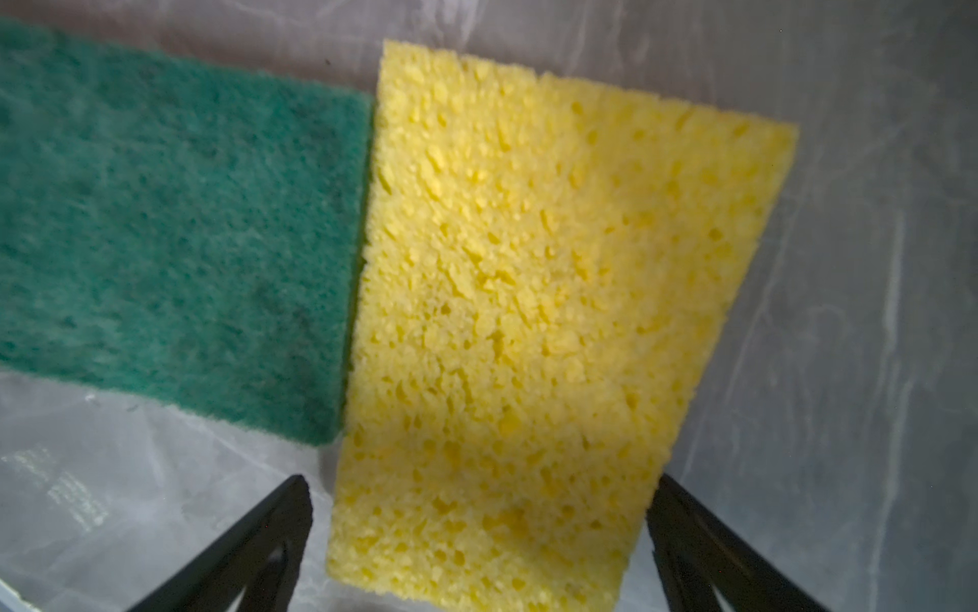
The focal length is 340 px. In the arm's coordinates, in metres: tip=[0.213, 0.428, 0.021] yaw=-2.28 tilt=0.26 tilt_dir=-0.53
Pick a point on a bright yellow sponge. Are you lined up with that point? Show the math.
Bright yellow sponge: at (572, 205)
Going straight down, the gripper lands at: (480, 494)
Offset right in the picture ≈ 0.019 m
Offset up in the picture ≈ 0.072 m
Picture right, in the arm's axes = (cos(yaw), sin(yaw)) = (cos(-2.28), sin(-2.28)) = (-0.651, -0.759)
Picture up, in the arm's axes = (-sin(yaw), cos(yaw)) = (0.759, -0.651)
Move = offset right * picture right + offset up * picture up = 0.019 * (-0.651, -0.759) + 0.072 * (0.759, -0.651) = (0.042, -0.061) m
New position = tip + move = (0.213, 0.428) + (0.042, -0.061) = (0.255, 0.367) m
Distance to move = sqrt(0.042^2 + (-0.061)^2) = 0.074 m
Lined up (within 0.02 m)? 0.074 >= 0.02, so no
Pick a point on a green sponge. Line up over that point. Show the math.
Green sponge: at (185, 175)
Going straight down, the gripper lands at: (480, 494)
Offset right in the picture ≈ -0.057 m
Offset up in the picture ≈ 0.077 m
Picture right, in the arm's axes = (cos(yaw), sin(yaw)) = (cos(-2.28), sin(-2.28)) = (-0.651, -0.759)
Picture up, in the arm's axes = (-sin(yaw), cos(yaw)) = (0.759, -0.651)
Move = offset right * picture right + offset up * picture up = -0.057 * (-0.651, -0.759) + 0.077 * (0.759, -0.651) = (0.096, -0.007) m
New position = tip + move = (0.213, 0.428) + (0.096, -0.007) = (0.309, 0.421) m
Distance to move = sqrt(0.096^2 + (-0.007)^2) = 0.096 m
Lined up before the move (within 0.02 m)? 0.096 >= 0.02, so no
